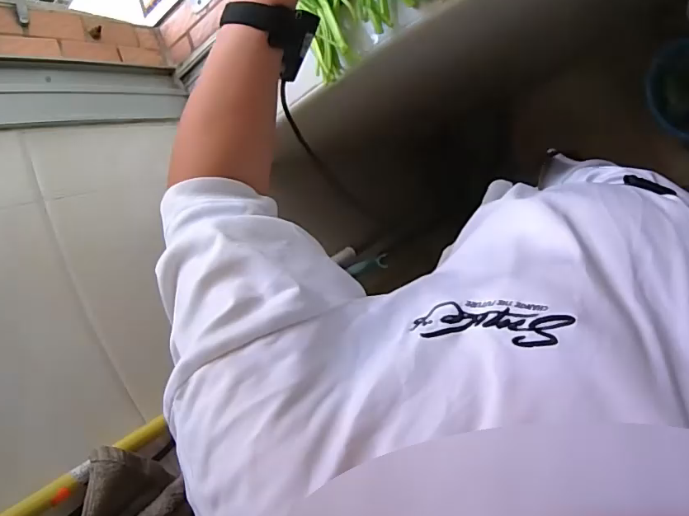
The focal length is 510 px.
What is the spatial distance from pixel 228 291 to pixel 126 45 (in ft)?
1.572

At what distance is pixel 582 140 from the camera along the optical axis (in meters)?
1.213

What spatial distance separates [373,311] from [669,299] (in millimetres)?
193

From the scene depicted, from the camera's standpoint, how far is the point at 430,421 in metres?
0.225

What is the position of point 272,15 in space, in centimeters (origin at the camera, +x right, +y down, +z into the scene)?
(-6.6, -19.4, 37.7)

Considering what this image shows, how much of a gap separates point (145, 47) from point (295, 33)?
0.340 m

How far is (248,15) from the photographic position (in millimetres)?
373

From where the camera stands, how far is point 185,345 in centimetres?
27.5

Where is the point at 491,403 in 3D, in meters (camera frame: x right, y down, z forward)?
(0.067, 0.070, 0.226)

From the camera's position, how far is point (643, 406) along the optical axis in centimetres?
20.7

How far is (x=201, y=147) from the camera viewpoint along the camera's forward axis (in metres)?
0.364

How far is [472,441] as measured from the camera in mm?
212

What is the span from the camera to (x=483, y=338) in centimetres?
26.0

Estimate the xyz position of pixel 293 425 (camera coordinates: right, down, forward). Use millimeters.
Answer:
(-26, 77, 225)

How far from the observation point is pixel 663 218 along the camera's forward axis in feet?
1.067
